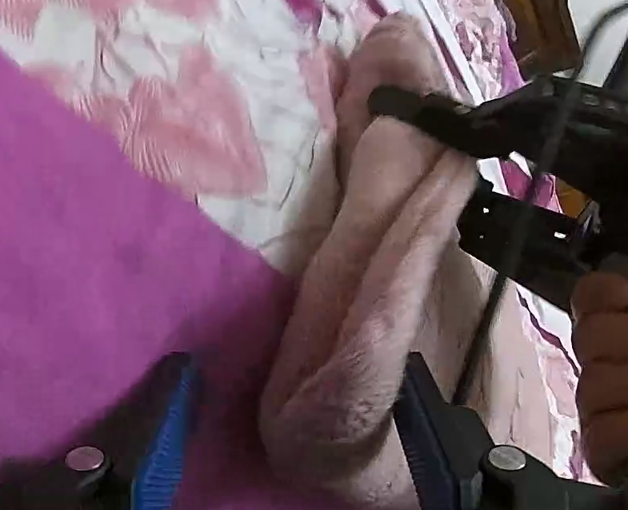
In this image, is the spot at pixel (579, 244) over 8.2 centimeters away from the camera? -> Yes.
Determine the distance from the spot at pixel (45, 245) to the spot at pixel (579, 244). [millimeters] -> 192 millimeters.
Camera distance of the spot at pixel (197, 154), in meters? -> 0.120 meters.
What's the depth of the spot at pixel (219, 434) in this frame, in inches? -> 4.8 inches.
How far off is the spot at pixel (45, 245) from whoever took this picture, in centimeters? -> 8.3 centimeters.
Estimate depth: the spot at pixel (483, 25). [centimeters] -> 114.3 centimeters.
